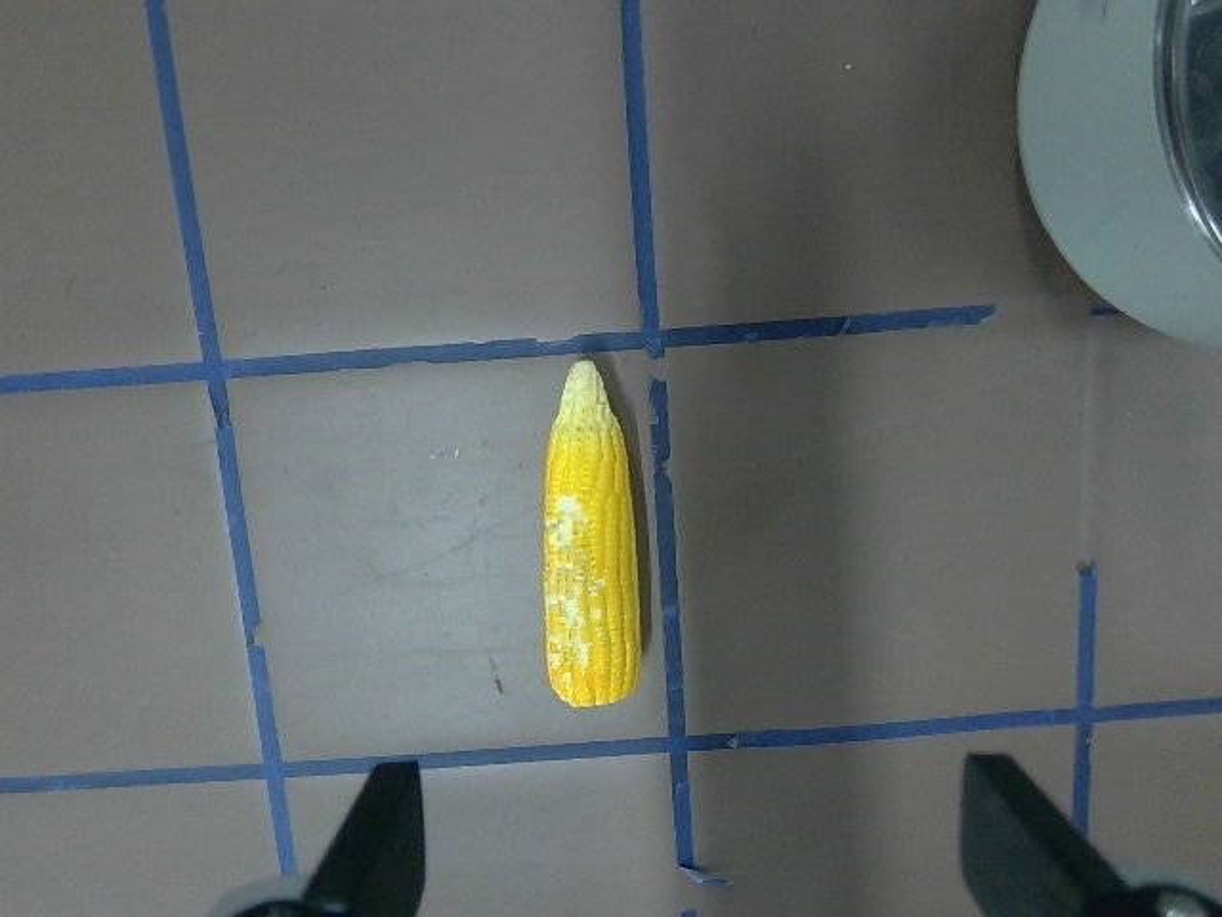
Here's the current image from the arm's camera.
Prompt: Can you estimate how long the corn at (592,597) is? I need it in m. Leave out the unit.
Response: 0.185

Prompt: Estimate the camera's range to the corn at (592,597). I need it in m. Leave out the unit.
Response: 0.468

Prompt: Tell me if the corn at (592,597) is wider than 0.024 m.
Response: yes

